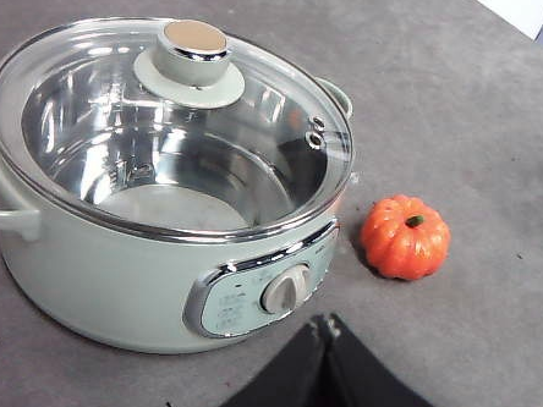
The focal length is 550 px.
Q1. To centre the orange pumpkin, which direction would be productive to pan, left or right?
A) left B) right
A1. B) right

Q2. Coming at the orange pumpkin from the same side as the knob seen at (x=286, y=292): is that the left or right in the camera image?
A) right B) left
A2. B) left

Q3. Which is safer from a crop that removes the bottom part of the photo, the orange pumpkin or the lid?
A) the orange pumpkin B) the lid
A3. B) the lid

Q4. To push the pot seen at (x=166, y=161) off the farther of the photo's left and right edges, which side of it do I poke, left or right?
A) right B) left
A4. B) left

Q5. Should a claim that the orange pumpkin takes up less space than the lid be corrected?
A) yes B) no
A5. B) no

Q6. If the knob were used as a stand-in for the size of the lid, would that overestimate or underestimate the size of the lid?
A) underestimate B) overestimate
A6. A) underestimate

